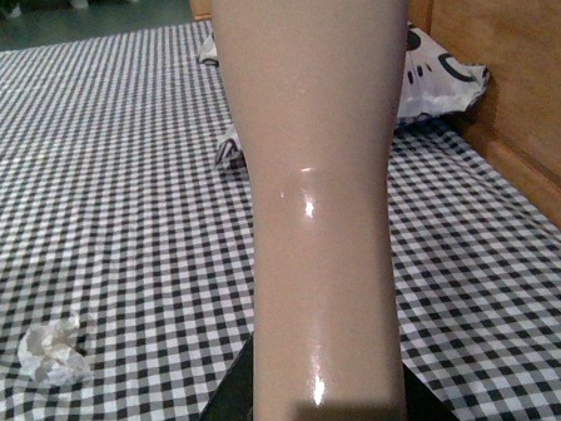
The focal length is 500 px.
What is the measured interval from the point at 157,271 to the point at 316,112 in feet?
1.773

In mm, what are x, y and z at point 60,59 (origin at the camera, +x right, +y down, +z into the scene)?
(-581, -398, 1322)

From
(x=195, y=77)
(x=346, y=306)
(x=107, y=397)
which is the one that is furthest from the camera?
(x=195, y=77)

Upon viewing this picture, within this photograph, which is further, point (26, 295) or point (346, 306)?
point (26, 295)

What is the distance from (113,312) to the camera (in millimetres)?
543

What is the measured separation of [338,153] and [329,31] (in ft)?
0.071

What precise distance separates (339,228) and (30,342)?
1.743 feet

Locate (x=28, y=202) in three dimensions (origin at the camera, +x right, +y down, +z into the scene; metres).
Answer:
(-0.383, -0.012, 0.747)

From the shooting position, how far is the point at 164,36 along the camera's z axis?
1.401m

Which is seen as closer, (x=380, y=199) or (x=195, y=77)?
(x=380, y=199)

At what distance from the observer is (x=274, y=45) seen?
0.290 ft

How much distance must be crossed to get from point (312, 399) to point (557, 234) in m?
0.615

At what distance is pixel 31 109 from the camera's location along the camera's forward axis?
105.2cm

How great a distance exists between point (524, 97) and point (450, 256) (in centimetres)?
24.9

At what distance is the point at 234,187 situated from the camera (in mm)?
735

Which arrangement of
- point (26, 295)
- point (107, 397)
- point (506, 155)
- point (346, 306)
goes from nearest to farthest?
point (346, 306), point (107, 397), point (26, 295), point (506, 155)

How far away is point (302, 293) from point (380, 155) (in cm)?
2.8

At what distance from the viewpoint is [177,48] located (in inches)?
51.40

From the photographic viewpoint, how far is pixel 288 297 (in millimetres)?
75

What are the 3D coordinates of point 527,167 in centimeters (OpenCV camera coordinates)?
(32.6, -5.6, 66.5)

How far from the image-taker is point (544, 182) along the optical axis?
2.060 ft

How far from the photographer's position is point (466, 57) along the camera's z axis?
2.590 ft

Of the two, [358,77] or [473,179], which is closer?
[358,77]
